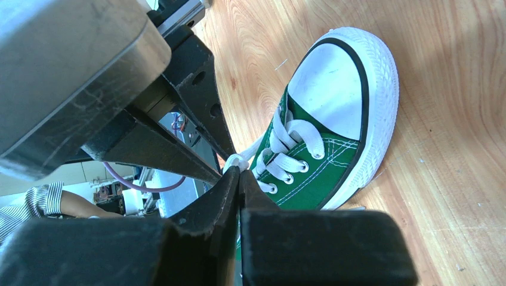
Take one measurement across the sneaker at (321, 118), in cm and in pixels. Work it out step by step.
Real size ≈ 8.4 cm
Opposite edges: (284, 91), (380, 162)
Size in pixels = √((380 − 284)² + (162 − 91)²) = 119 px
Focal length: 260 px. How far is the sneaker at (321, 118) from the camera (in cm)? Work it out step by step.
Depth = focal length × real size / size in pixels = 260 × 8.4 / 119 = 18.4 cm
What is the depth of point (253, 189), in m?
0.107
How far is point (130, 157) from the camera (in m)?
0.115
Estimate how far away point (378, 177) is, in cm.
18.5
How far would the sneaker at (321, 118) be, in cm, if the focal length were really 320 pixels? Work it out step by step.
Depth = focal length × real size / size in pixels = 320 × 8.4 / 119 = 22.6 cm
